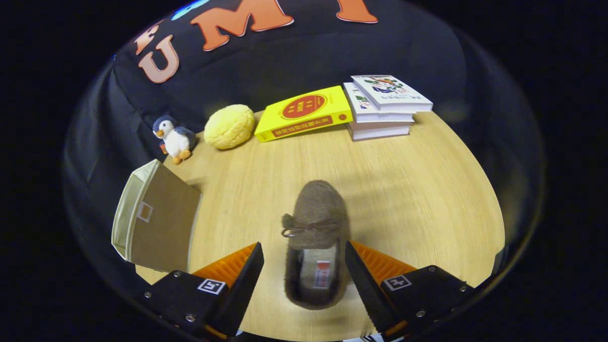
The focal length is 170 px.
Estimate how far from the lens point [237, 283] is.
7.2 cm
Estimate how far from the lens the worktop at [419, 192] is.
23.6 cm
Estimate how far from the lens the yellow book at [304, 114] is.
38.7 cm
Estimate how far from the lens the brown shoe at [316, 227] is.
18.3 cm
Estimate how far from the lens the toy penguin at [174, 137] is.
46.1 cm
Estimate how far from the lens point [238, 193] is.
34.4 cm
